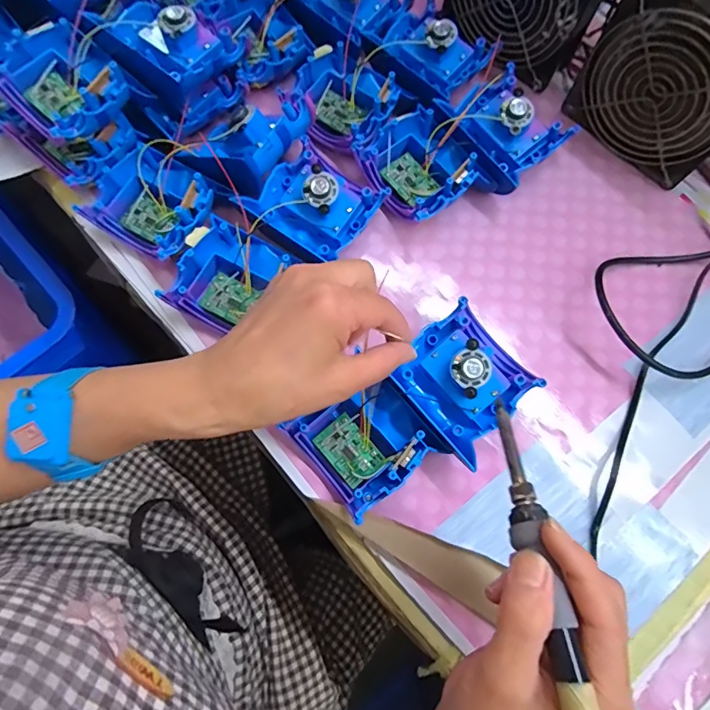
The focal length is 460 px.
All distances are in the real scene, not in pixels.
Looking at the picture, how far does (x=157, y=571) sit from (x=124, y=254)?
25.6 cm

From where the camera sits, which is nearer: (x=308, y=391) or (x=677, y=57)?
(x=308, y=391)

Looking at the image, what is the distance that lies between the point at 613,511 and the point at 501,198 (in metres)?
0.25

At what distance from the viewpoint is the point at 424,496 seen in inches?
12.73

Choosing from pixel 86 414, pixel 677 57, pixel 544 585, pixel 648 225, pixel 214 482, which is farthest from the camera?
pixel 214 482

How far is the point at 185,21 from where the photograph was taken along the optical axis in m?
0.34

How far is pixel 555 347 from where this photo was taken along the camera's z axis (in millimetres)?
355

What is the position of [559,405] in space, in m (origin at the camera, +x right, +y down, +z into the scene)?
(0.151, 0.037, 0.342)

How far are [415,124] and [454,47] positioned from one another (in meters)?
0.08

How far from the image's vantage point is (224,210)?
0.38 meters

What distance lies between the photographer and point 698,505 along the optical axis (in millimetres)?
325

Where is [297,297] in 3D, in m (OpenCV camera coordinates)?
(-0.029, -0.029, 0.231)

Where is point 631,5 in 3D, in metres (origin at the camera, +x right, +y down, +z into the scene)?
(0.190, -0.240, 0.319)

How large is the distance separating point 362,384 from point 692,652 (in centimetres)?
28.4

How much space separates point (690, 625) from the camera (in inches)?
11.90

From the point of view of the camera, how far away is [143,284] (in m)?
0.37

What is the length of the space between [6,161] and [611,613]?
0.52m

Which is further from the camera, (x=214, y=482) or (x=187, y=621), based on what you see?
(x=214, y=482)

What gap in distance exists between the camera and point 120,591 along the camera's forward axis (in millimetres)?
313

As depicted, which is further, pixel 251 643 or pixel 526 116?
pixel 251 643

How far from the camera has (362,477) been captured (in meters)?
0.30

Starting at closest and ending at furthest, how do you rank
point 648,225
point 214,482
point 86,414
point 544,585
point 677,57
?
point 544,585 < point 86,414 < point 677,57 < point 648,225 < point 214,482

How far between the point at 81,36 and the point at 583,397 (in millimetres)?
450
